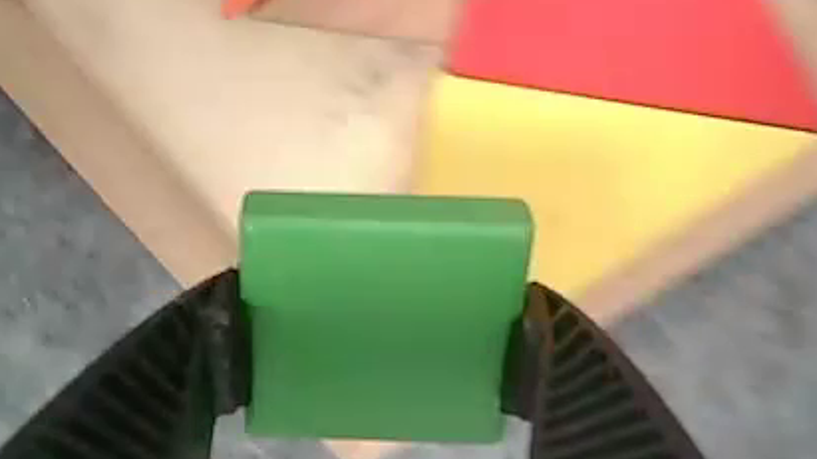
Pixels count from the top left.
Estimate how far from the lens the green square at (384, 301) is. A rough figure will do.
12 centimetres.
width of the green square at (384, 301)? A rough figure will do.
4 centimetres.
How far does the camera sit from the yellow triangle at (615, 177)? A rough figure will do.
16 centimetres.
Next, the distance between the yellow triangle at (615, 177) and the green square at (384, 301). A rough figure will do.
6 centimetres.
